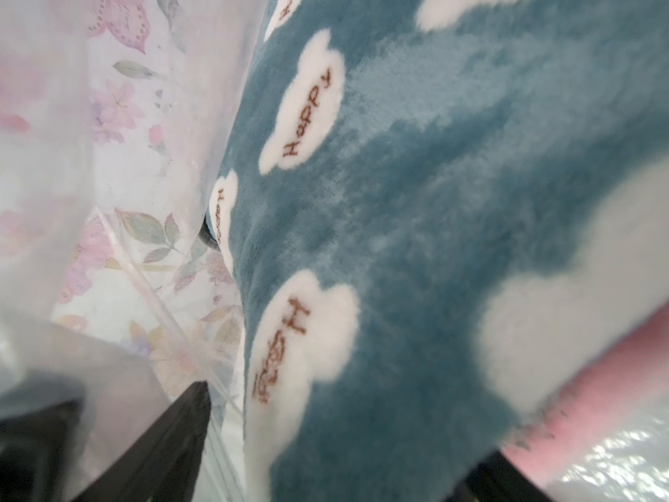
What's nearer the camera in this picture, the point at (x=116, y=472) or the point at (x=113, y=305)? The point at (x=116, y=472)
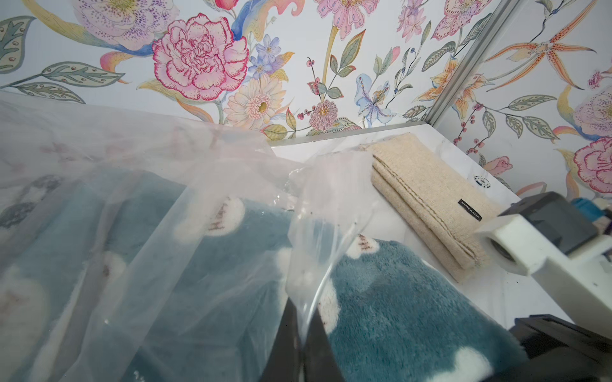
What's nearer the camera in this picture, the point at (x=529, y=65) or the point at (x=103, y=112)? The point at (x=103, y=112)
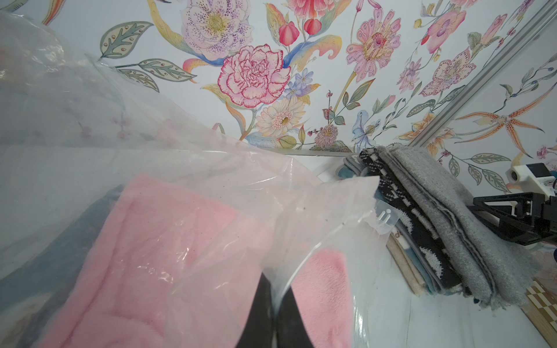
What's nearer the camera in this picture, the point at (x=306, y=27) or the point at (x=447, y=113)? The point at (x=306, y=27)
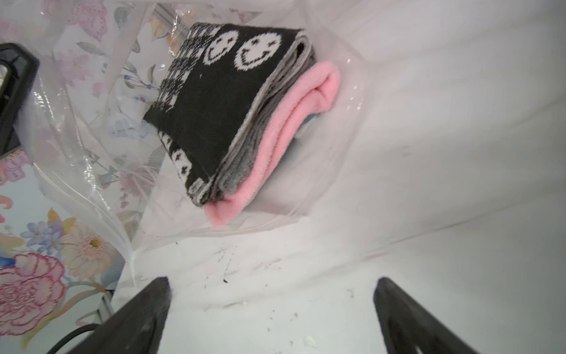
What's nearer the camera in this picture, the point at (x=445, y=44) or the point at (x=162, y=37)? The point at (x=445, y=44)
